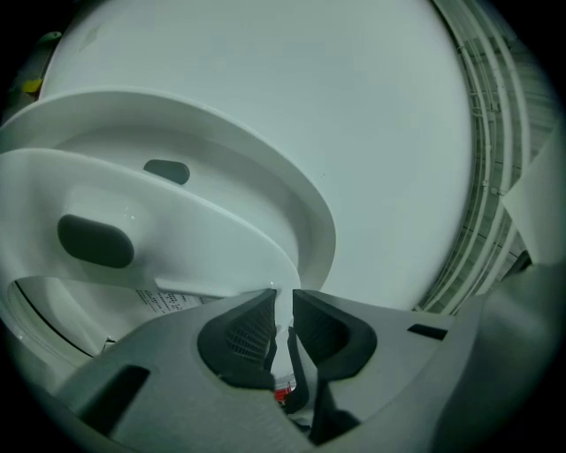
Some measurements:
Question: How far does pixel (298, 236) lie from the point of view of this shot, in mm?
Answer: 187

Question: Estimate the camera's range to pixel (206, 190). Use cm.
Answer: 11.1

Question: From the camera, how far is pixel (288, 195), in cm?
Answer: 14.3

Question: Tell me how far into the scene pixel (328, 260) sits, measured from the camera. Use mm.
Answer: 191

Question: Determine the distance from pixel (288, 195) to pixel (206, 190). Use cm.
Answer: 8.3

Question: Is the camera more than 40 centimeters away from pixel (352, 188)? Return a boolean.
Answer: False

